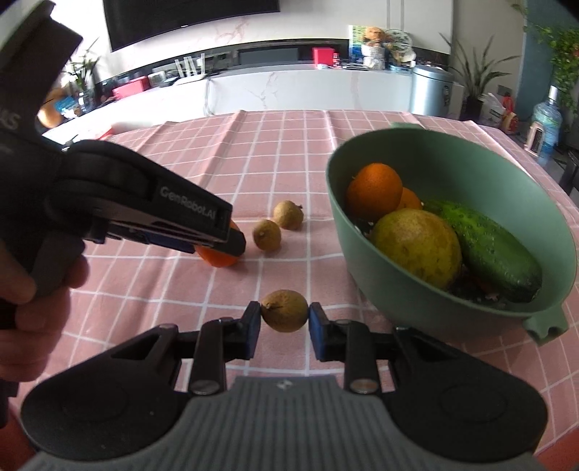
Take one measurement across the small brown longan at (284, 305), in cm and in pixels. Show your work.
True span: about 2.2 cm
Edges: (284, 289), (284, 332)
Apparent span = 332 - 289 = 43 px
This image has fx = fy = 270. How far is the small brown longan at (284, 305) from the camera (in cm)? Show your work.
Depth = focal length * true span / apparent span = 270 * 2.2 / 43 = 13.8 cm
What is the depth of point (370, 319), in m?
0.18
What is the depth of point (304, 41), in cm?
141.0
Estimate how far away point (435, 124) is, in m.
0.43
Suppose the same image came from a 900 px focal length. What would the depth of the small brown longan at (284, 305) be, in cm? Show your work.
Depth = focal length * true span / apparent span = 900 * 2.2 / 43 = 46.0 cm
